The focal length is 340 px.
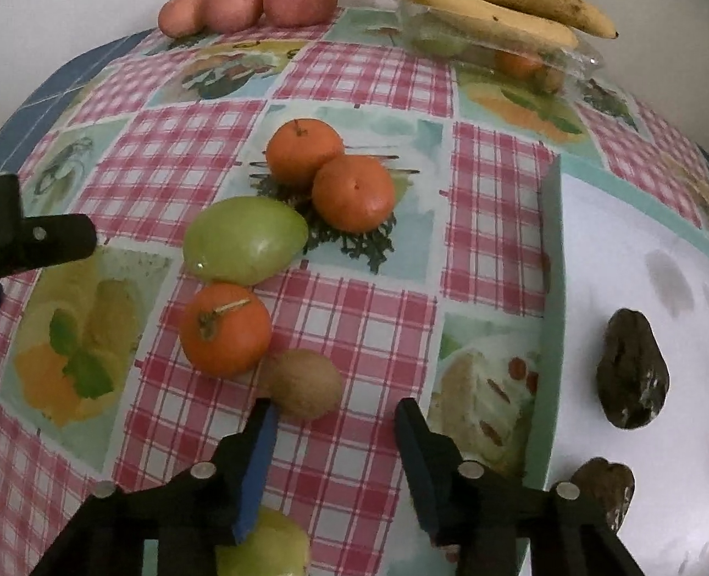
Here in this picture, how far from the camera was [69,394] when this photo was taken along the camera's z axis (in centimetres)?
11.8

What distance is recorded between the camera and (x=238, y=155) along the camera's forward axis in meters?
0.182

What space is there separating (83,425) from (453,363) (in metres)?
0.175

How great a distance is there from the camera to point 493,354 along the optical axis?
0.133m

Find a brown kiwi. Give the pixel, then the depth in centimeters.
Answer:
(304, 391), 10.8 centimeters

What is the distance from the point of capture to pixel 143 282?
0.146 metres

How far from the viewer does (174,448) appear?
4.45 inches

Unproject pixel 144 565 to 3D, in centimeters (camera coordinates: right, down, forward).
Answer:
(-8.9, 11.8, 8.6)

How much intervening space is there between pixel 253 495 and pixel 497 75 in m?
0.324

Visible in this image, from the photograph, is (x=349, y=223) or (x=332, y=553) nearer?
(x=332, y=553)

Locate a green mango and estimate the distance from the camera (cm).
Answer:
(247,240), 12.1 cm

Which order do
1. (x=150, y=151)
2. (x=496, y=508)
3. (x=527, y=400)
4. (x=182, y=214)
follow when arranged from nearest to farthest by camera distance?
(x=496, y=508)
(x=527, y=400)
(x=182, y=214)
(x=150, y=151)

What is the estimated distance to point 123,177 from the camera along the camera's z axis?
0.591ft

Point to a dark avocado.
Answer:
[631,377]

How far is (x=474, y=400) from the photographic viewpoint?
125 millimetres

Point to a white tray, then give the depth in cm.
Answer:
[609,251], 15.3 cm

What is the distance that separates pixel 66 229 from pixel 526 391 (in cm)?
18.8

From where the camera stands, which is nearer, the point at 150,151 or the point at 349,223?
the point at 349,223

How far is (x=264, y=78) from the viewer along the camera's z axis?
216mm

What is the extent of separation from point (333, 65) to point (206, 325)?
0.224m

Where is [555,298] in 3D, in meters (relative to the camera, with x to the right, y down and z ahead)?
(0.083, 0.003, 0.121)
